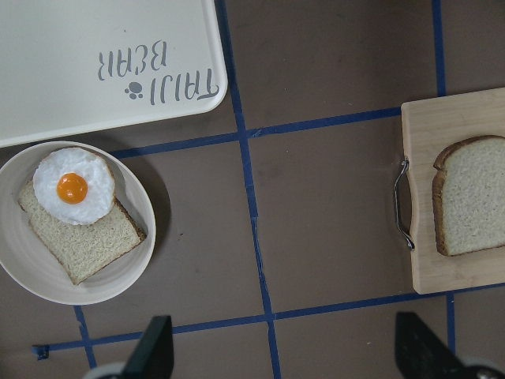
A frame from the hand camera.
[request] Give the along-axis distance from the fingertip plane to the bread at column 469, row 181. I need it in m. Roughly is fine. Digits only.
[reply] 0.27
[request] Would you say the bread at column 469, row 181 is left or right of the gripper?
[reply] right
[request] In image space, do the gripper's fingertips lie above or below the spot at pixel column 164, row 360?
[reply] above
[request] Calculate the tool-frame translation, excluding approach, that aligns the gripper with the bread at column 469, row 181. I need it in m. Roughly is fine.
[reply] 0.23 right, 0.04 up
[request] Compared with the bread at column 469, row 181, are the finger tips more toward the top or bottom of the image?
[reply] bottom
